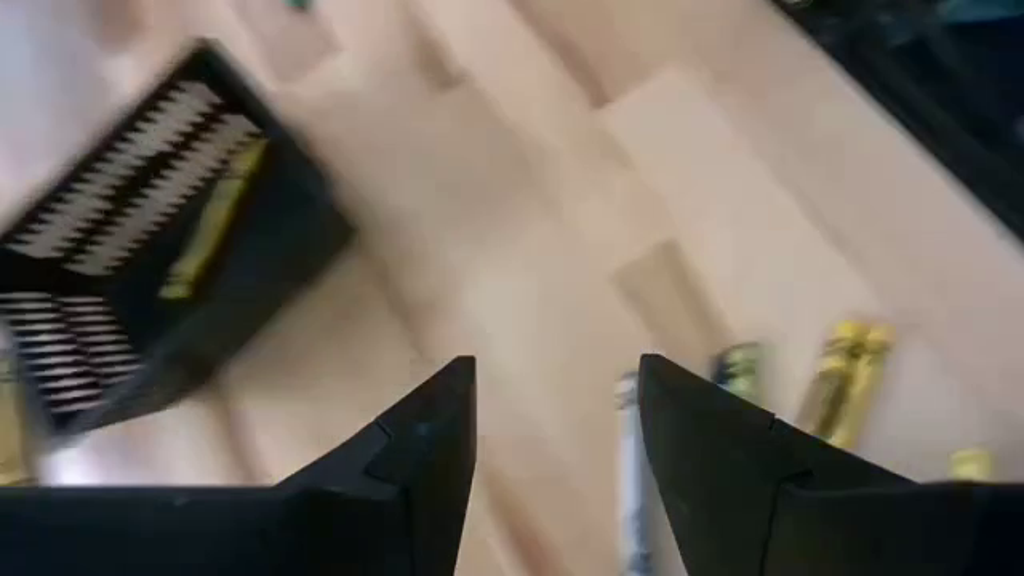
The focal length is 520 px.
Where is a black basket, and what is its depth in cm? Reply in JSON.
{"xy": [152, 258], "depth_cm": 27.8}
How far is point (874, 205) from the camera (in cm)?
21.0
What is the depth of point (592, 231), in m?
0.23
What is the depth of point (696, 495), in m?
0.08
